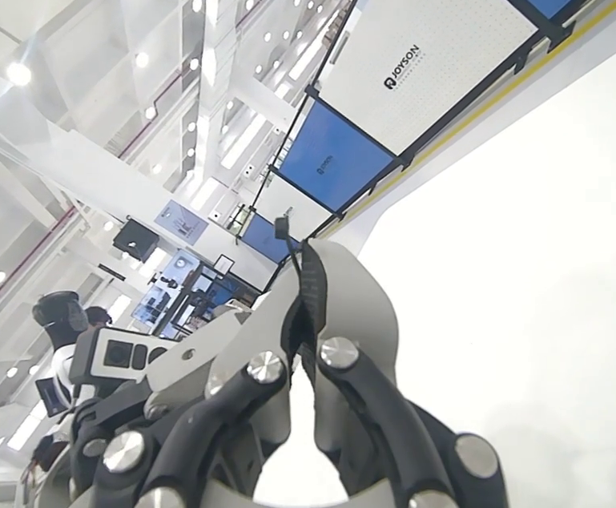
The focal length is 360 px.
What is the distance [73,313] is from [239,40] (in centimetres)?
522.9

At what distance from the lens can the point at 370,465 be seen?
0.243 feet

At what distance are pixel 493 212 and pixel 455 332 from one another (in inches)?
5.38

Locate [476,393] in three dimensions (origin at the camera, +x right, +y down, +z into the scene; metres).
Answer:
(0.124, 0.102, 0.249)

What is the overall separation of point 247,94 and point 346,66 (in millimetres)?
3749

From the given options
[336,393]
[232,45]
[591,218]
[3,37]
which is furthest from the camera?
[232,45]

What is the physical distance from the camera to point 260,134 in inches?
230.07

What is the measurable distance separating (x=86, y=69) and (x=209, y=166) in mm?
2062

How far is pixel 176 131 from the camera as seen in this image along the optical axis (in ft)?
18.174

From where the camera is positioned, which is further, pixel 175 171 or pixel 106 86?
pixel 175 171

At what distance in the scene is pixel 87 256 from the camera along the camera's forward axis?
17.115 ft

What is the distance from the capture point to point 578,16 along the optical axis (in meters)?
1.553

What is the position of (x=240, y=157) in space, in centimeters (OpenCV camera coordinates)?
(-104.8, -153.0, 582.8)

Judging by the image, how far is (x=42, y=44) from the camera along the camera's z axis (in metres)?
3.381

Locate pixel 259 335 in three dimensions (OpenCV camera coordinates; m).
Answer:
(-0.013, 0.023, 0.103)

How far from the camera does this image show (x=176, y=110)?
524.2 cm

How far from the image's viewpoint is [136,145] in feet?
16.178

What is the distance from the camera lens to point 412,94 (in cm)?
217.7

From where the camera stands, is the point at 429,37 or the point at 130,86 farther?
the point at 130,86

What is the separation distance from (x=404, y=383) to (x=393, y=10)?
2099 mm

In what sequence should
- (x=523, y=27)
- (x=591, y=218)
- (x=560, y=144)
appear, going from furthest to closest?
(x=523, y=27), (x=560, y=144), (x=591, y=218)

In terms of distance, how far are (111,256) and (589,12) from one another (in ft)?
18.293
